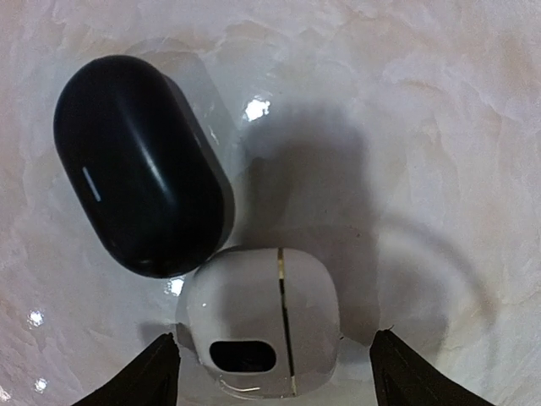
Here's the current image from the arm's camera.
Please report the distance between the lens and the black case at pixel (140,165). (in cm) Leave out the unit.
6.4
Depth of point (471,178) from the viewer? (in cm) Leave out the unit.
8.5
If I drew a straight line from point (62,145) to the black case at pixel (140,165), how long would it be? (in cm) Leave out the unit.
2.5
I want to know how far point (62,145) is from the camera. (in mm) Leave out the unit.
62
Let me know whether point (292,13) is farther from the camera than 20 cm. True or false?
False.
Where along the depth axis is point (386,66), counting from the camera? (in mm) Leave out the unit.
79
